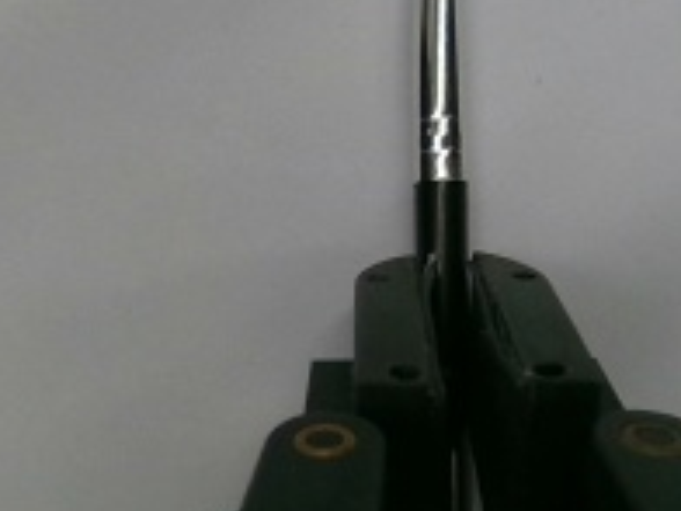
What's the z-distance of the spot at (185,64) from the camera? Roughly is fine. The distance from the camera to the spot at (185,64) is 119 mm.
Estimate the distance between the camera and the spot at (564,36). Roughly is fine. The camera sees the spot at (564,36) at a depth of 114 mm.
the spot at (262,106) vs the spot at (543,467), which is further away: From the camera's viewpoint, the farther of the spot at (262,106) and the spot at (543,467) is the spot at (262,106).
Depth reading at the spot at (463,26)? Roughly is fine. Measured from the camera, the spot at (463,26) is 116 mm away.
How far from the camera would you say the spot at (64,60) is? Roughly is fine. The depth at the spot at (64,60) is 121 mm.
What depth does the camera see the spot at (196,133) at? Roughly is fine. The depth of the spot at (196,133) is 118 mm.
